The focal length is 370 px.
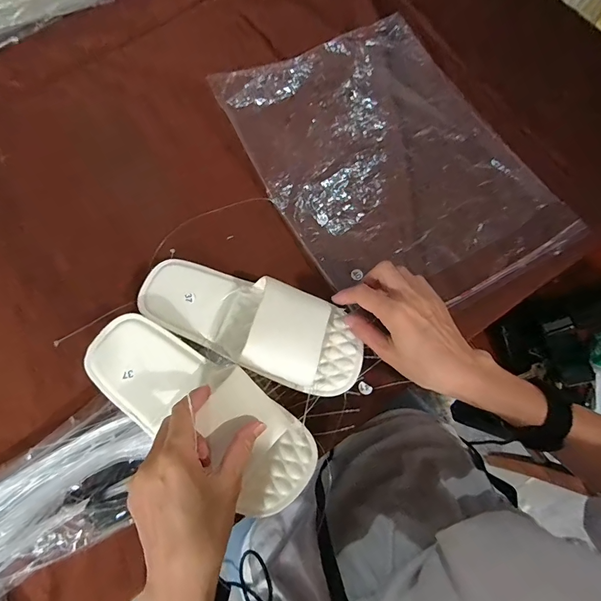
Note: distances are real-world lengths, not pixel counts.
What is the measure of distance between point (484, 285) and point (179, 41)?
1.690 ft

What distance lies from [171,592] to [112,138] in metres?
0.481

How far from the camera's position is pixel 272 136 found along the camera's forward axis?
45.9 centimetres

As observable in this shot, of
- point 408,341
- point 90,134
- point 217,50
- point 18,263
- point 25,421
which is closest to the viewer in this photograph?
point 408,341

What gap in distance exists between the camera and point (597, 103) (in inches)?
23.14

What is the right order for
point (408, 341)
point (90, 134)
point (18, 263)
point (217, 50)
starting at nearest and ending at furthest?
point (408, 341) < point (18, 263) < point (90, 134) < point (217, 50)

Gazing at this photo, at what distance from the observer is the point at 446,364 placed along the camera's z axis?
1.039ft

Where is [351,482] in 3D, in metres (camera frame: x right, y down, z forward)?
(0.067, 0.238, 0.485)

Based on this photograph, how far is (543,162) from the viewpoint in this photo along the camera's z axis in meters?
0.719

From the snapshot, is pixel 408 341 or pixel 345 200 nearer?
pixel 408 341

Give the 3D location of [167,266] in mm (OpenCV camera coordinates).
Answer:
(-142, -36, 388)

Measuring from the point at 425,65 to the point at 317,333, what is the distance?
399 mm

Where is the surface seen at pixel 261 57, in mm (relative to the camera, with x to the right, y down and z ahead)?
(-55, -339, 515)

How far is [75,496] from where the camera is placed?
1.065 feet

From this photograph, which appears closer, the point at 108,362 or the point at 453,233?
the point at 108,362

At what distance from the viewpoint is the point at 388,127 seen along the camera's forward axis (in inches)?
18.45

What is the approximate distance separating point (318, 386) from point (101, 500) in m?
0.228

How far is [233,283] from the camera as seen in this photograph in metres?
0.400

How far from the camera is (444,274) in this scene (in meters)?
0.421

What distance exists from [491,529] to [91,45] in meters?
0.734

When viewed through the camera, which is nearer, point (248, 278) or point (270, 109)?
point (248, 278)

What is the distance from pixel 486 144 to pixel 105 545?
607 millimetres

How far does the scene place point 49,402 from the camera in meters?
0.371
